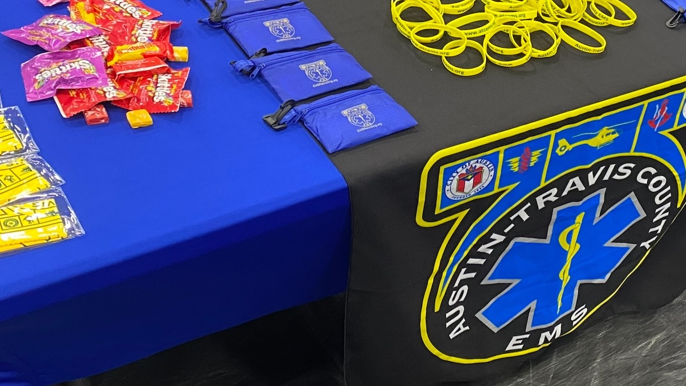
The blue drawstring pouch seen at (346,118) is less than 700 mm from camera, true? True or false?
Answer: false
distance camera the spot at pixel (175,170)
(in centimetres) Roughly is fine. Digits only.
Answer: 100
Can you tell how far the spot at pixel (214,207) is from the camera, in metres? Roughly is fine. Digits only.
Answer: 0.97
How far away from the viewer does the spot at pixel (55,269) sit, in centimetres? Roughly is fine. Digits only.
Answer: 89
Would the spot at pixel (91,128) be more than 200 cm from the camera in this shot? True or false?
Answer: false
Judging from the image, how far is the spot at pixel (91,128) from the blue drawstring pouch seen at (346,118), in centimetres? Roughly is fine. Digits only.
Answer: 27
